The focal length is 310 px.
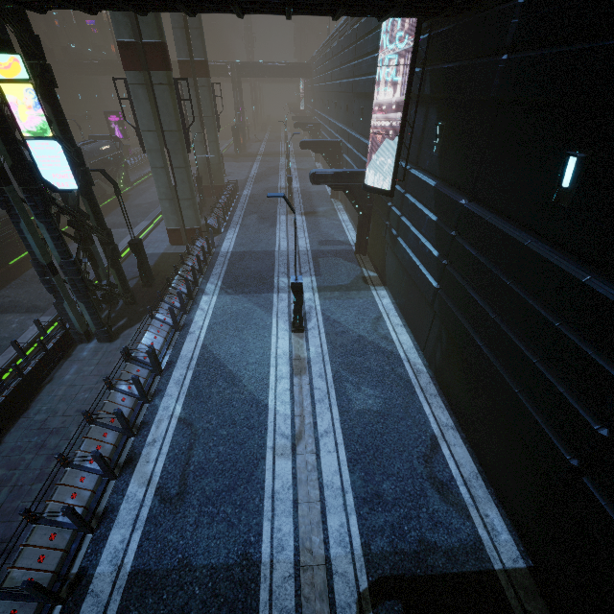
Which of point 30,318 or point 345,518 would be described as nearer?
point 345,518

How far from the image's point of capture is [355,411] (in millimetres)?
9883

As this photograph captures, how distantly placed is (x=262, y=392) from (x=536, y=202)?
9.04m

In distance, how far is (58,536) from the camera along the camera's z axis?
667 cm

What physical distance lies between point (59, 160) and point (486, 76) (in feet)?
37.7

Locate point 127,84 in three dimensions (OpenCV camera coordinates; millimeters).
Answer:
(-9055, -11179, 15453)

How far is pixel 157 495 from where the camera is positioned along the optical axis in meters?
7.78

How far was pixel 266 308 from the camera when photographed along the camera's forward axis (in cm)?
1448

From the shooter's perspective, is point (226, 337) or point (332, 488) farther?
point (226, 337)

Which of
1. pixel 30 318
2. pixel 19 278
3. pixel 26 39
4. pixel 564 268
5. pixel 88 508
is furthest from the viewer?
pixel 19 278

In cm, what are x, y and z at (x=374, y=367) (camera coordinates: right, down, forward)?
(252, 227, 1143)

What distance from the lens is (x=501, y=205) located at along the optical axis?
24.1 feet

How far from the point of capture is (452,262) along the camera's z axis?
9219 millimetres

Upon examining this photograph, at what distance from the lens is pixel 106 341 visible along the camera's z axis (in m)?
12.3

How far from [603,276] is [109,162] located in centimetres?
3602

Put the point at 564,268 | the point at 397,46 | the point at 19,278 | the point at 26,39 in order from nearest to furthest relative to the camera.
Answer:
the point at 564,268 → the point at 26,39 → the point at 397,46 → the point at 19,278

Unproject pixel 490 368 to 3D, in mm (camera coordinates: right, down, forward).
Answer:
(4544, 1531, 7594)

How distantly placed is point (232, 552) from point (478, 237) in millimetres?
9535

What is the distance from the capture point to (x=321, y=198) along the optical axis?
29.4 meters

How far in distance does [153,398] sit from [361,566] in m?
7.65

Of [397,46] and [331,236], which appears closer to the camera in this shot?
[397,46]

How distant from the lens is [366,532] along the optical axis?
23.5ft

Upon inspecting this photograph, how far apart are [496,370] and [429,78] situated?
31.8ft
